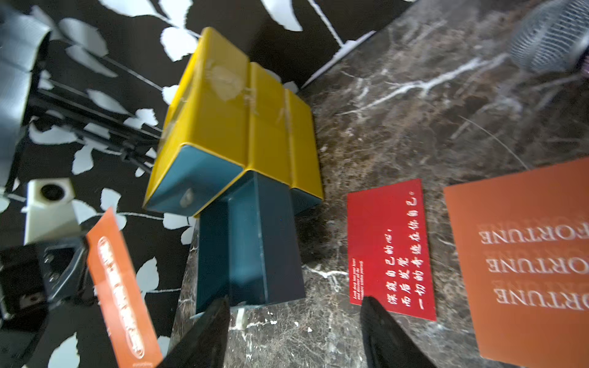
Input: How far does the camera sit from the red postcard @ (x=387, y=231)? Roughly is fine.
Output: around 26 centimetres
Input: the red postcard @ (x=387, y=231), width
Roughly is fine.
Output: around 10 centimetres
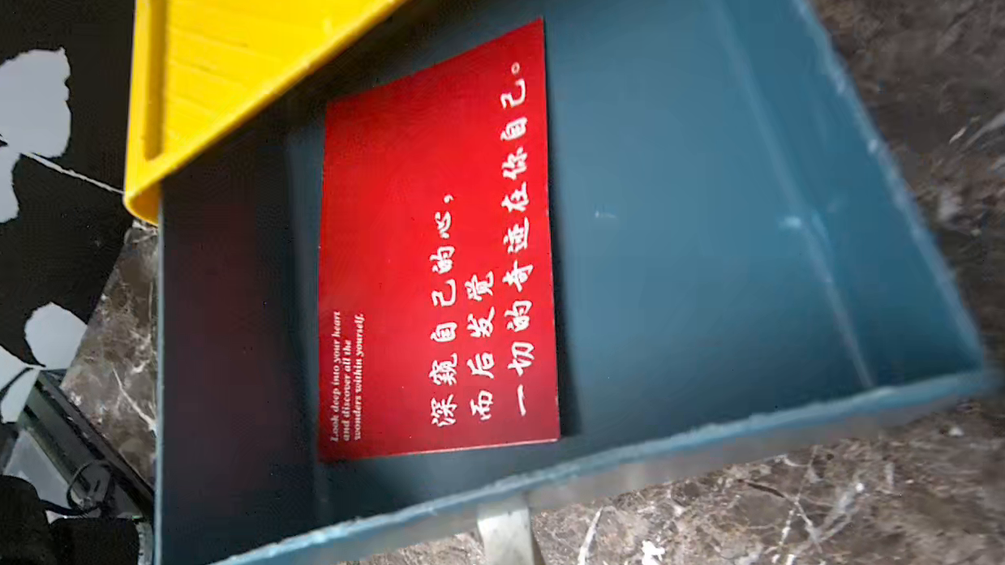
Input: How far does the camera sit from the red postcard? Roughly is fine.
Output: around 20 centimetres
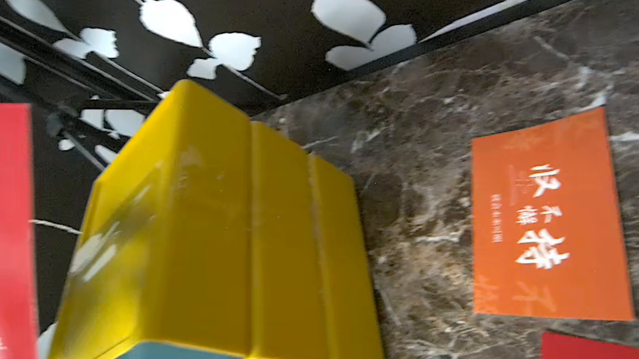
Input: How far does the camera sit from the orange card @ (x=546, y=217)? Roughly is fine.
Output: around 31 centimetres
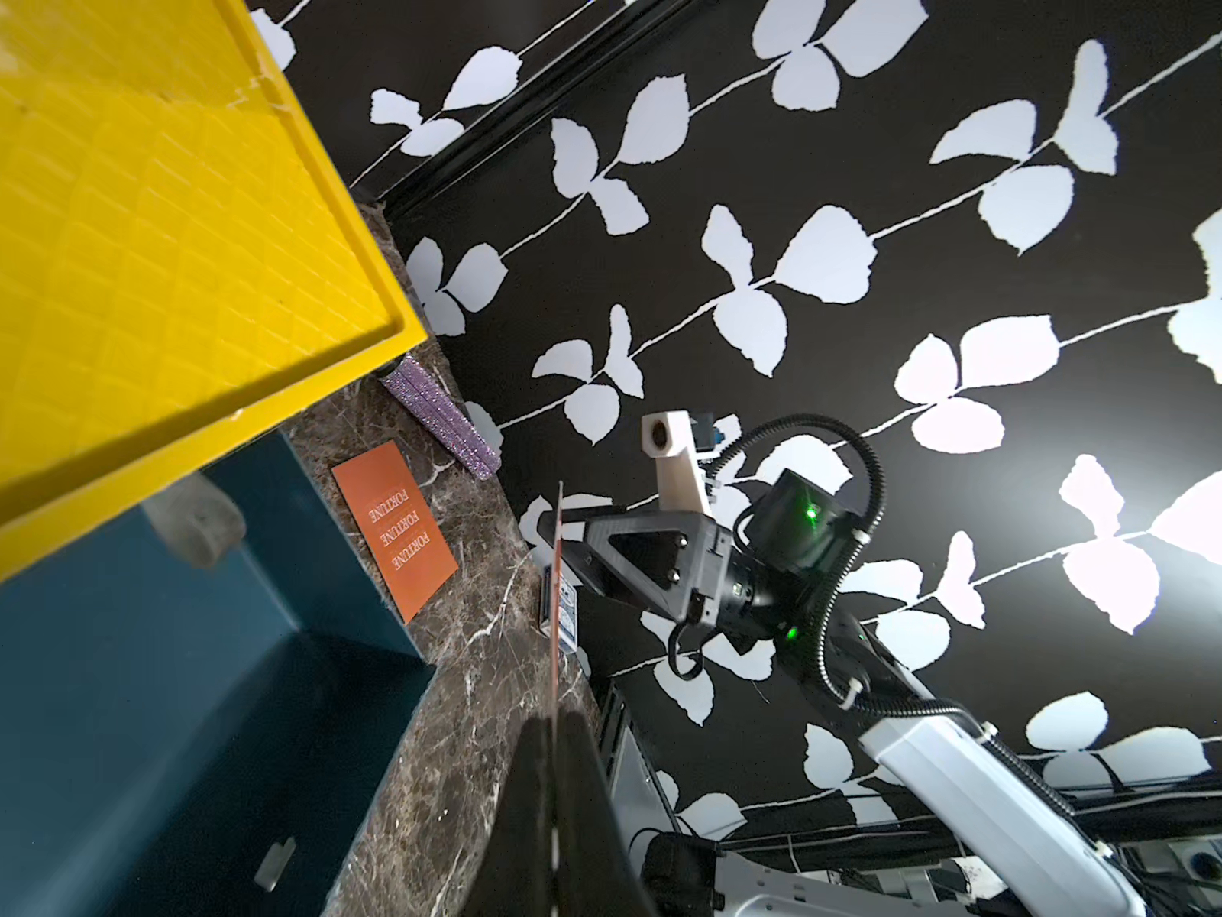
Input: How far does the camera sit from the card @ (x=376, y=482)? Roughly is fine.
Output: around 48 centimetres
